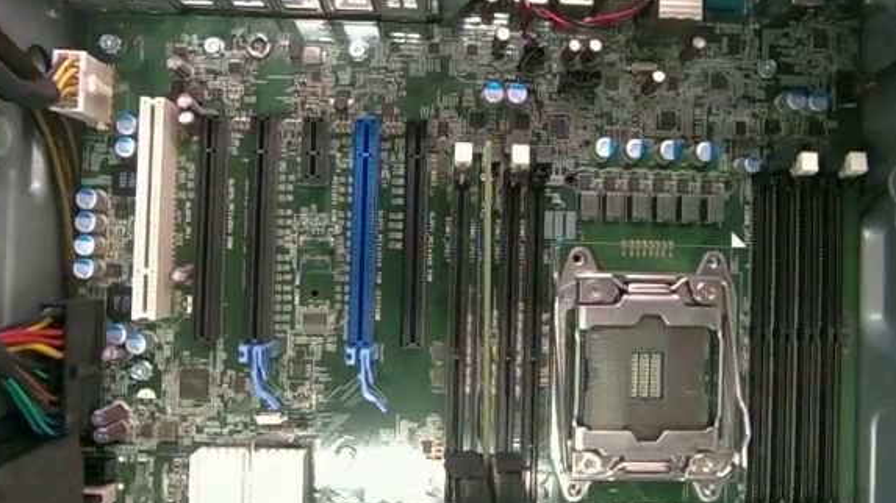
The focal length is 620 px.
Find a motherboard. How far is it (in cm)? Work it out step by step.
Pixel: (382, 249)
Edges: (107, 306), (854, 295)
Span in the image = √((854 − 107)² + (306 − 295)²) = 747 px
Physical span ≈ 30.8 cm
Depth = focal length × physical span ÷ span in the image = 620 × 30.8 ÷ 747 = 25.6 cm
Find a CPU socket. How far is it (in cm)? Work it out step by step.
Pixel: (646, 375)
Edges: (649, 274), (649, 478)
Span in the image = 478 − 274 = 204 px
Physical span ≈ 8.3 cm
Depth = focal length × physical span ÷ span in the image = 620 × 8.3 ÷ 204 = 25.2 cm
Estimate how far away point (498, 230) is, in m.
0.25
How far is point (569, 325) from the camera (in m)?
0.25
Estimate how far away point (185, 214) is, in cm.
25.0
